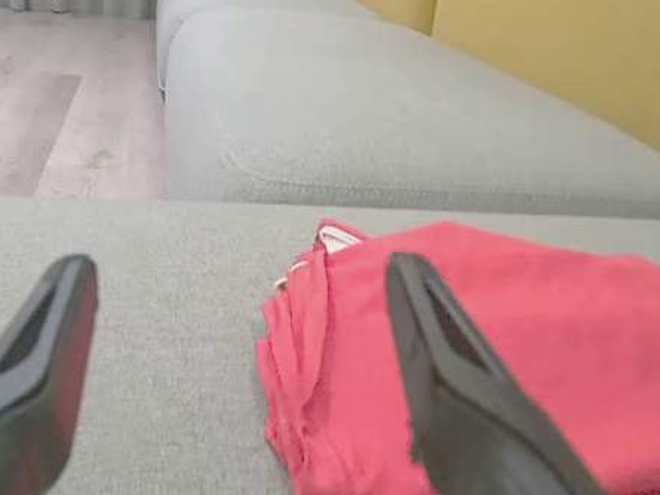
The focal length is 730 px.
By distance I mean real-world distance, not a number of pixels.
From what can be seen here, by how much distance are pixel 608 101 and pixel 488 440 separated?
1.087 m

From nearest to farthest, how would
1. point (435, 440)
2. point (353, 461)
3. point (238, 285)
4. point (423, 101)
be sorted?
1. point (435, 440)
2. point (353, 461)
3. point (238, 285)
4. point (423, 101)

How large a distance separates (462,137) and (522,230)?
281mm

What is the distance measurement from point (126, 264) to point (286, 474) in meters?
0.166

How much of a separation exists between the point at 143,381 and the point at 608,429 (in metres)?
0.173

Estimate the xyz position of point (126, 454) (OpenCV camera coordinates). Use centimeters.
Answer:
(-7.1, 7.3, 24.8)

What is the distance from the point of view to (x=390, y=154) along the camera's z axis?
718mm

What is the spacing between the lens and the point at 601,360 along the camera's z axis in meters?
0.294

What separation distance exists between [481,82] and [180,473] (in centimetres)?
93.3

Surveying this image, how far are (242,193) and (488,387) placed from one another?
0.607 m

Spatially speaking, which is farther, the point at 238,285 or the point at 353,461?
the point at 238,285

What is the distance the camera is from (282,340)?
288 millimetres

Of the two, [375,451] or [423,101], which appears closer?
[375,451]

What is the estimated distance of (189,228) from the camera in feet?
1.423

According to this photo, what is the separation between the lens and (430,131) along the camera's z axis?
774mm

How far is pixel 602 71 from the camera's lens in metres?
1.088

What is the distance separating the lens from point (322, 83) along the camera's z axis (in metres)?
0.908

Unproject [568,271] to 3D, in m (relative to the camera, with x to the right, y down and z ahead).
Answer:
(0.103, 0.010, 0.332)

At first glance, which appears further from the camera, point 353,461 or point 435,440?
point 353,461

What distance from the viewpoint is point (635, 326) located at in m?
0.306

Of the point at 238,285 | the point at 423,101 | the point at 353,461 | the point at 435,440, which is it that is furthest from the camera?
the point at 423,101

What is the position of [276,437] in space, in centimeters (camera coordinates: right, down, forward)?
(-1.9, 6.7, 25.7)

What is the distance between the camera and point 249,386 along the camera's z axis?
0.292m
